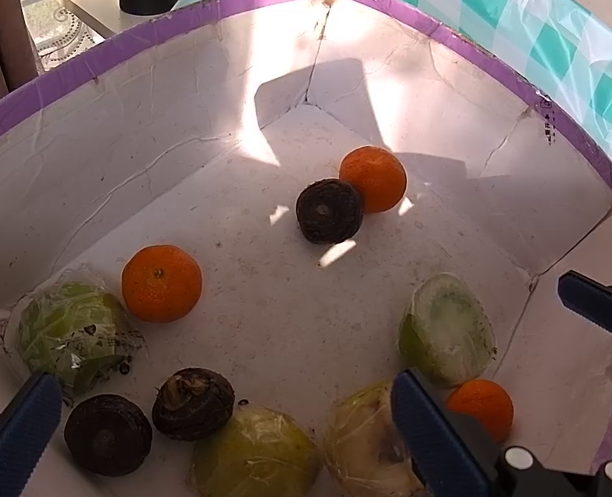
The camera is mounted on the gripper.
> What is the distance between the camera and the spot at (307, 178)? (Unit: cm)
28.2 centimetres
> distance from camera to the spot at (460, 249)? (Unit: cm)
28.2 centimetres
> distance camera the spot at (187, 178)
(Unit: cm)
25.9 centimetres
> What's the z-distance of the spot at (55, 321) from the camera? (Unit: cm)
15.4 centimetres
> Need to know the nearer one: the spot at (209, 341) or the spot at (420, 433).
the spot at (420, 433)
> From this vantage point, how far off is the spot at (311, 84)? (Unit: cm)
31.0 centimetres
